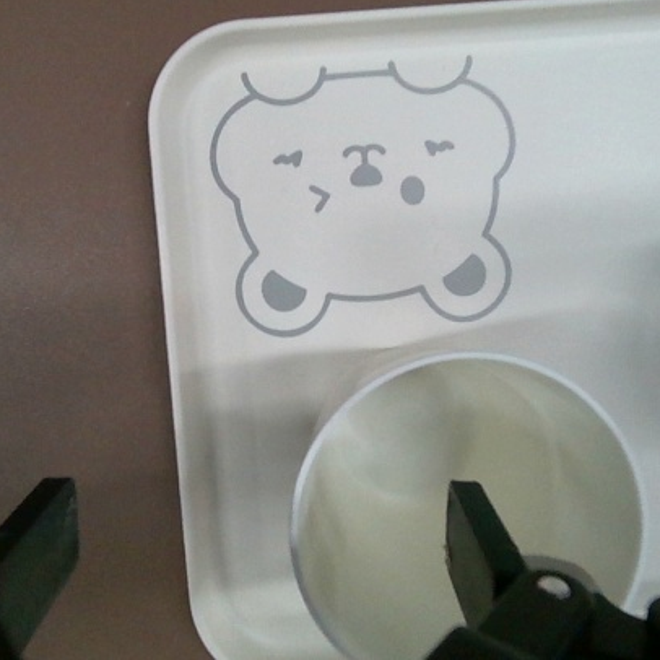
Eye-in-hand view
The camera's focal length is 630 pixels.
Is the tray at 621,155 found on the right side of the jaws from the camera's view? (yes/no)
Yes.
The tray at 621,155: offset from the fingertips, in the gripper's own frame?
12.1 cm to the right, 9.9 cm up, 6.1 cm forward.
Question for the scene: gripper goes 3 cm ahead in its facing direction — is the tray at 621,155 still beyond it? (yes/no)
Yes.
